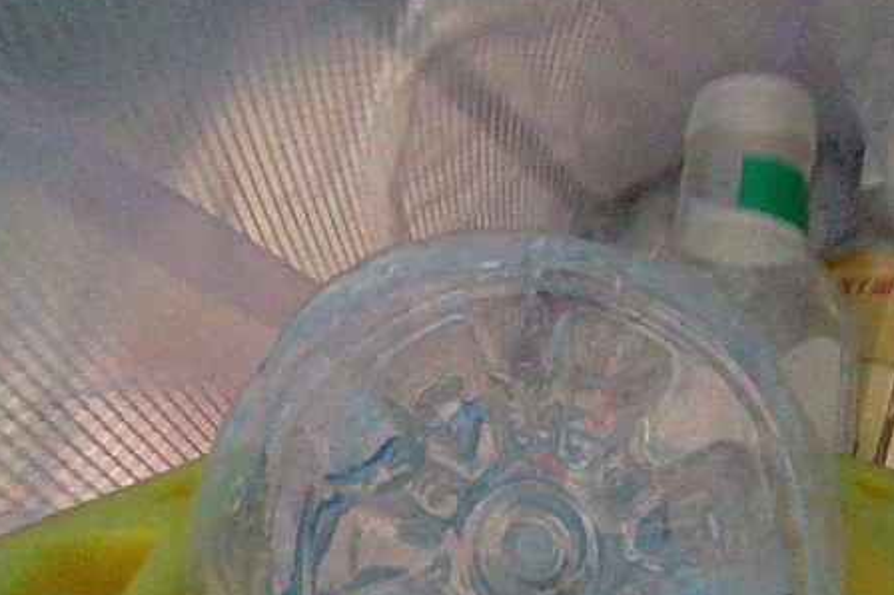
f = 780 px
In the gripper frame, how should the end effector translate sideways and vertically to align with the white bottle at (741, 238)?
right: 6 cm, then down: 4 cm
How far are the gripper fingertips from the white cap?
17 cm
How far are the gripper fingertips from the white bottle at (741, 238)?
15 cm
